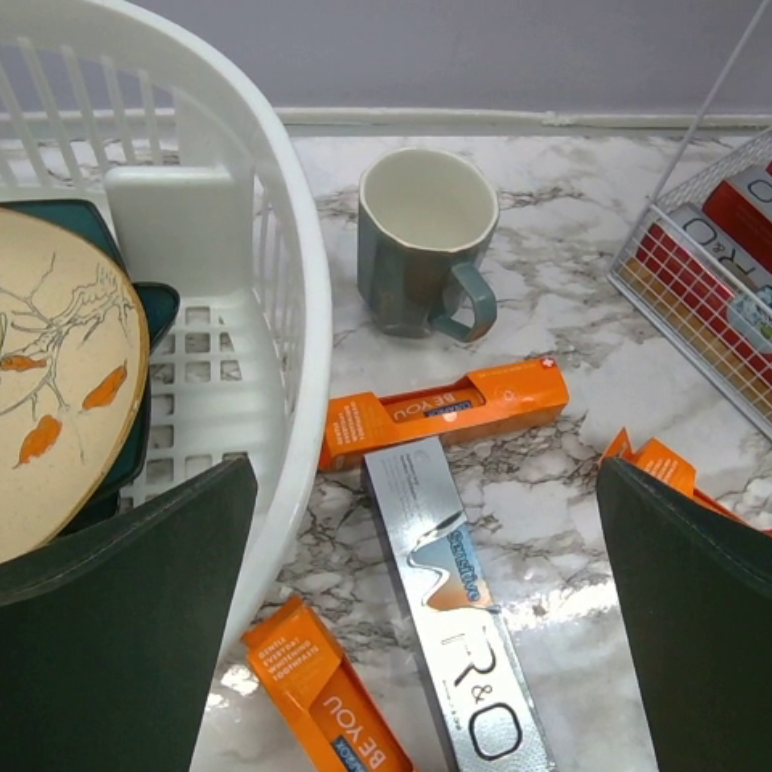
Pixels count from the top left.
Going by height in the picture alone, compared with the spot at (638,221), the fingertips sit lower.
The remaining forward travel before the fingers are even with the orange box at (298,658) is 1.8 centimetres.
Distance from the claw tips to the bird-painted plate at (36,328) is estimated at 28.1 centimetres.
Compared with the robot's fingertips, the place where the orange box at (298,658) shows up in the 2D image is lower.
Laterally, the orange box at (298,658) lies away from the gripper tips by 6.8 centimetres left.
